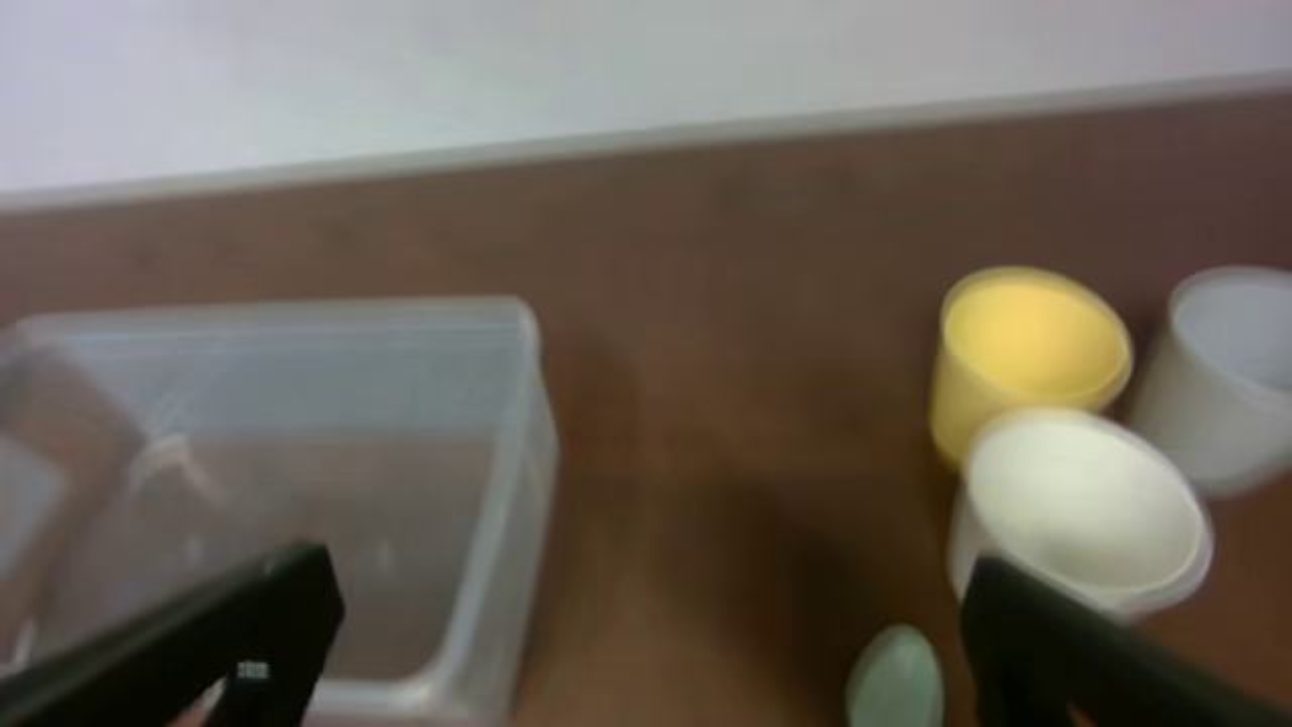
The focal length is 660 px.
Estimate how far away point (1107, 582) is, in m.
0.249
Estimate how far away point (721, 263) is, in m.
0.461
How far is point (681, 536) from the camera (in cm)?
33.4
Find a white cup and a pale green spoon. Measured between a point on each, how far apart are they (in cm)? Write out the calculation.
White cup: pixel (1083, 513), depth ≈ 26.6 cm
Pale green spoon: pixel (895, 683), depth ≈ 27.6 cm
Offset in the image plane ≈ 10.4 cm
Depth offset = 27.6 - 26.6 = 1.0 cm
Total distance = sqrt(offset in the image plane^2 + depth offset^2) = sqrt(10.4^2 + 1.0^2) = 10.4 cm
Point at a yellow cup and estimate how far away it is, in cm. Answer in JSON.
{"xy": [1030, 354], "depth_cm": 31.2}
